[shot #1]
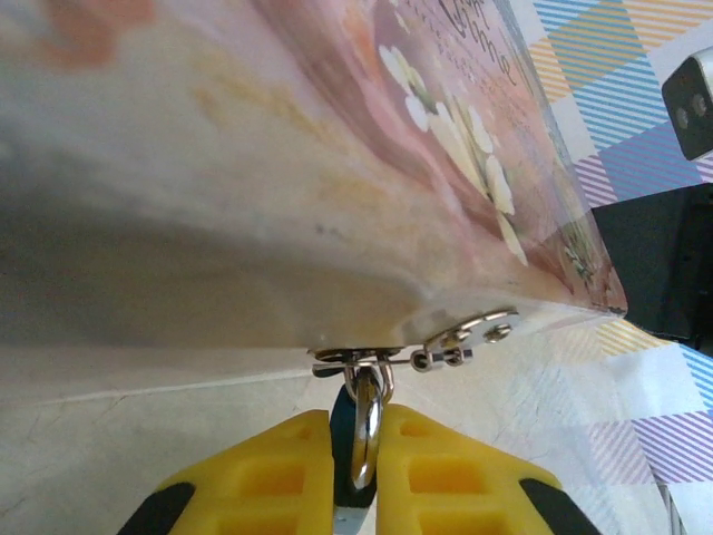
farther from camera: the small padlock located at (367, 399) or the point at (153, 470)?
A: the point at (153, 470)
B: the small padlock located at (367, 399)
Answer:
A
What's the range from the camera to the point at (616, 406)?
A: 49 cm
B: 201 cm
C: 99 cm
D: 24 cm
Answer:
A
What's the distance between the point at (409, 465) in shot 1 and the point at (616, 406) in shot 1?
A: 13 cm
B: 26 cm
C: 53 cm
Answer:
C
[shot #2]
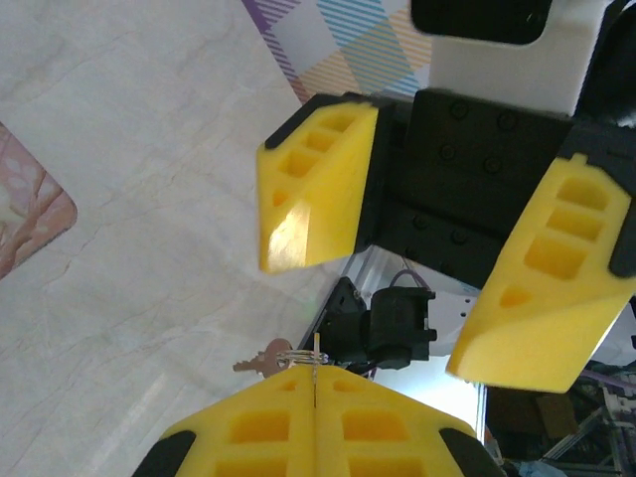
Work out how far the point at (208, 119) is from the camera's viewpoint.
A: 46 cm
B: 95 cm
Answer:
A
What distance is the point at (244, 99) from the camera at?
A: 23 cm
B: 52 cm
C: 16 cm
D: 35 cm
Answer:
B
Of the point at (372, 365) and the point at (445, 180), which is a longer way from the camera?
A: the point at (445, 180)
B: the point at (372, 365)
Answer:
B
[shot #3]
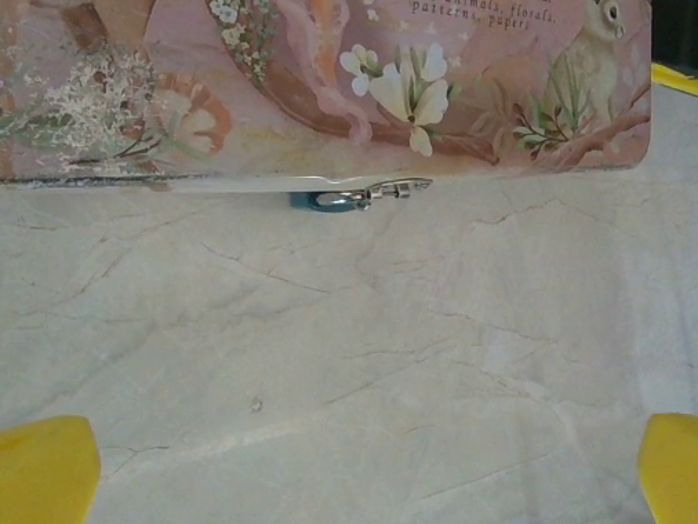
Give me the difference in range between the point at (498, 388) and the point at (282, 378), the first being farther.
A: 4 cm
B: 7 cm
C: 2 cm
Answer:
B
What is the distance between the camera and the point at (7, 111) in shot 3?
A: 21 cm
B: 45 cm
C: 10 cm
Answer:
C
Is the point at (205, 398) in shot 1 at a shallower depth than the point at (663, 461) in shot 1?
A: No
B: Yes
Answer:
B
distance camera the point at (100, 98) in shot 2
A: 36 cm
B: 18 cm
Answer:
A
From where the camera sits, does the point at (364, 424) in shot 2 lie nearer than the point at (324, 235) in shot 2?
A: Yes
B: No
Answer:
A
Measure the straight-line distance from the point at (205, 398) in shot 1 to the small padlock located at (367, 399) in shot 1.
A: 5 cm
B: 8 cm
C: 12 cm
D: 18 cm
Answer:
A
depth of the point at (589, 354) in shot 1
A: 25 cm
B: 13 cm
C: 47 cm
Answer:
C
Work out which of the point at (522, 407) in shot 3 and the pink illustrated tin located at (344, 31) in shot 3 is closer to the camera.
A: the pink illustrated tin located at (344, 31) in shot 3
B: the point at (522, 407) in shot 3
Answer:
A
